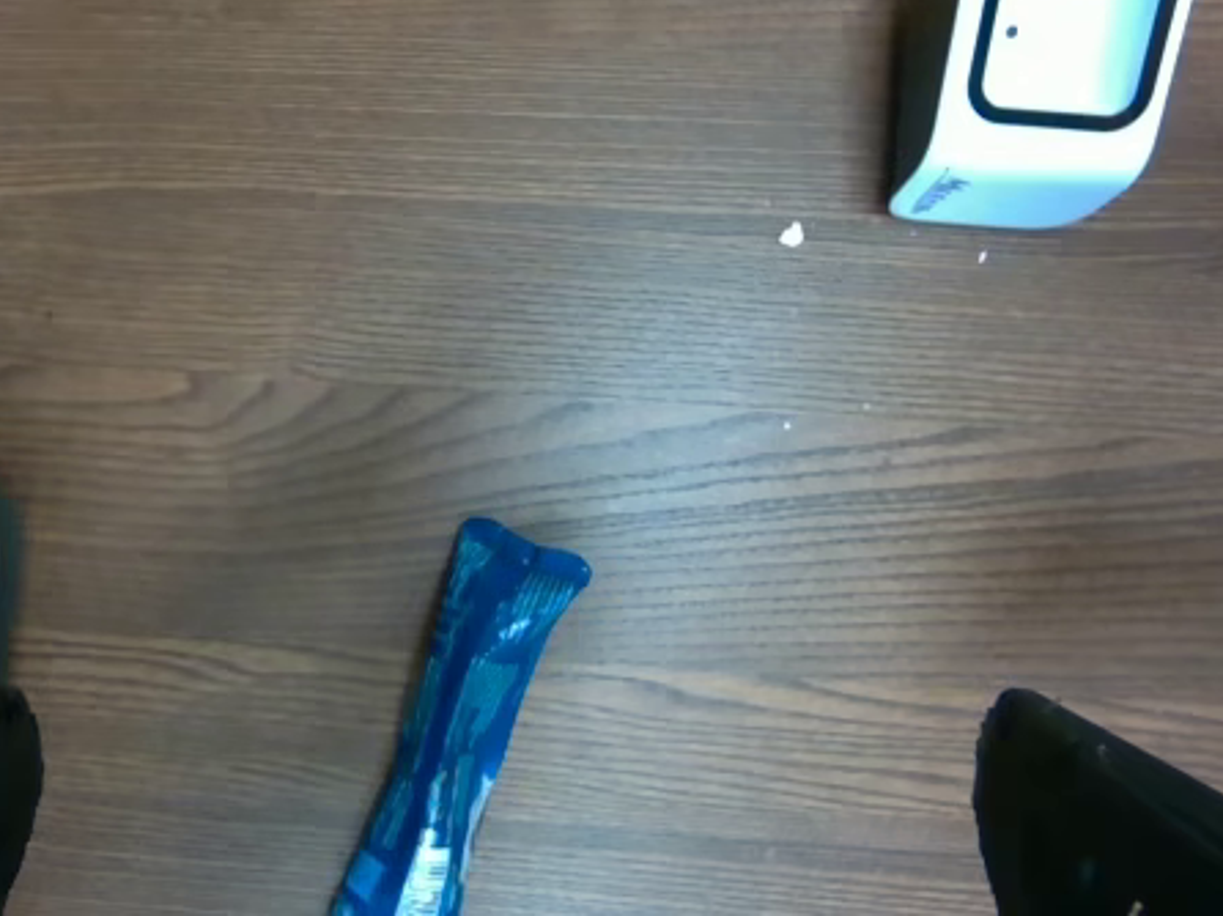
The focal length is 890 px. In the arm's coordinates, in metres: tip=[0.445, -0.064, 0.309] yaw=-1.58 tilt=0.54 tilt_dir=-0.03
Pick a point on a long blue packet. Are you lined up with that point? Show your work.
Long blue packet: at (519, 582)
Spot straight below the gripper: (483, 563)
Offset right in the image: about 0.015 m
Offset up in the image: about -0.008 m
Image right, in the arm's axes = (cos(yaw), sin(yaw)) = (cos(-1.58), sin(-1.58)) = (-0.009, -1.000)
Image up, in the arm's axes = (-sin(yaw), cos(yaw)) = (1.000, -0.009)
Move = offset right * image right + offset up * image up = 0.015 * (-0.009, -1.000) + (-0.008) * (1.000, -0.009) = (-0.008, -0.015) m
Goal = tip + move = (0.445, -0.064) + (-0.008, -0.015) = (0.437, -0.079) m
Distance to move = sqrt((-0.008)^2 + (-0.015)^2) = 0.017 m
Lined up (within 0.02 m)? 0.017 < 0.02, so yes
